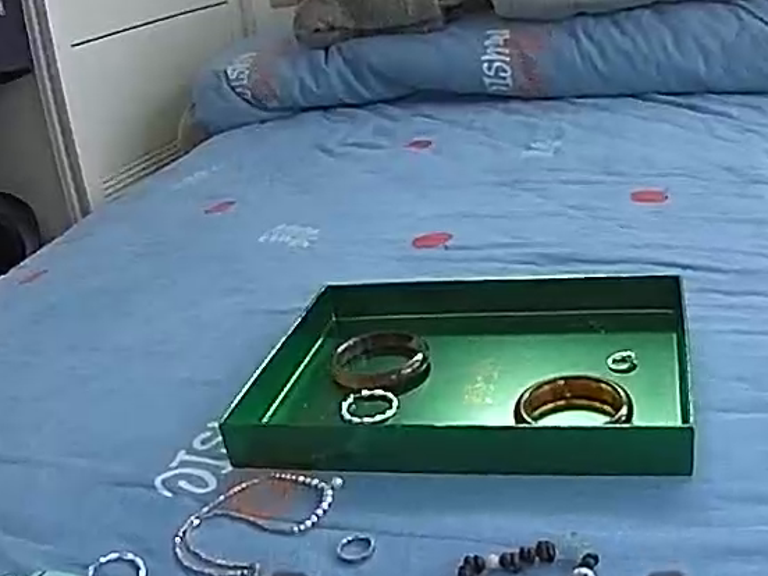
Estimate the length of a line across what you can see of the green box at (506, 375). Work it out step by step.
Physical size: about 31.3 cm
Opposite edges: (255, 375), (688, 375)
Size in pixels = 688 - 255 = 433 px
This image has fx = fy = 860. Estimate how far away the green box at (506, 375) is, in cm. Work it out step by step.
Distance = focal length * physical size / size in pixels = 860 * 31.3 / 433 = 62.2 cm
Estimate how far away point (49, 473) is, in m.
0.576
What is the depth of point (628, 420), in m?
0.536
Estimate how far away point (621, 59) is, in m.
1.383
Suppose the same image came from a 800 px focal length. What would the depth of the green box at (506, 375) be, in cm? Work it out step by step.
Distance = focal length * physical size / size in pixels = 800 * 31.3 / 433 = 57.8 cm
